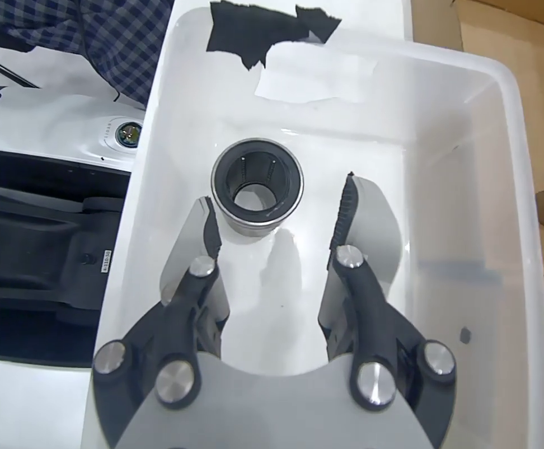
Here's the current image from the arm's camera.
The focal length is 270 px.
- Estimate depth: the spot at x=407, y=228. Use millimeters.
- 222 millimeters.
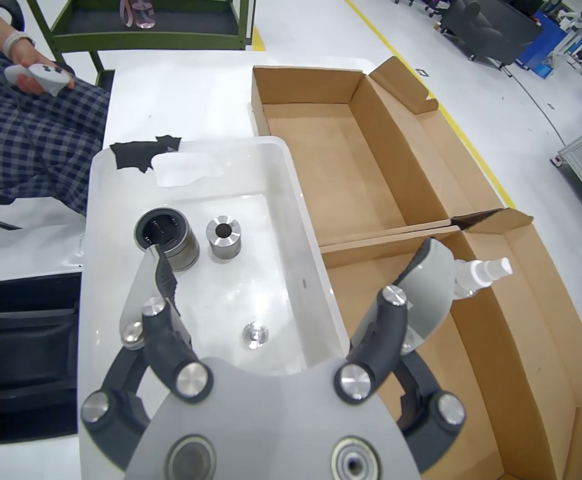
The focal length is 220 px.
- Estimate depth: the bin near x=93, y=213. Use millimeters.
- 187 millimeters.
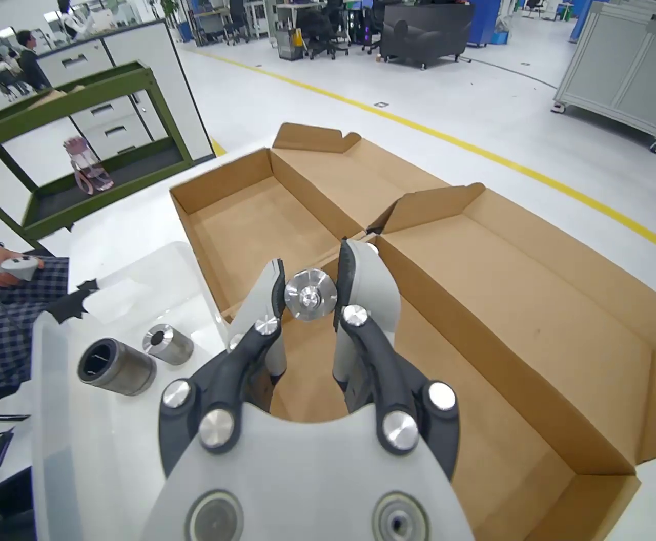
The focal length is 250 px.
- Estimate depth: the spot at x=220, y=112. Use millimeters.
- 2561 millimeters.
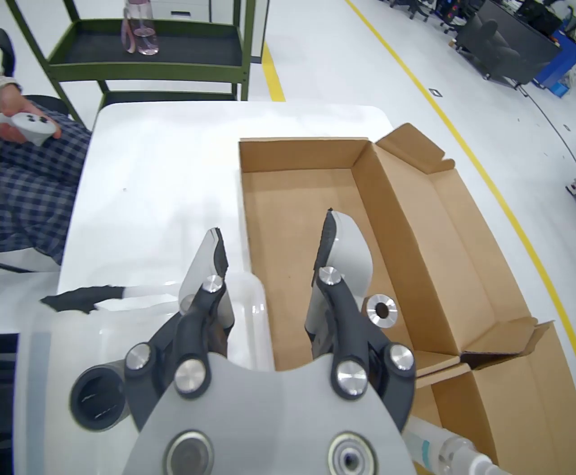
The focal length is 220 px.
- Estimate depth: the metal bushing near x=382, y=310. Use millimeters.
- 250 millimeters.
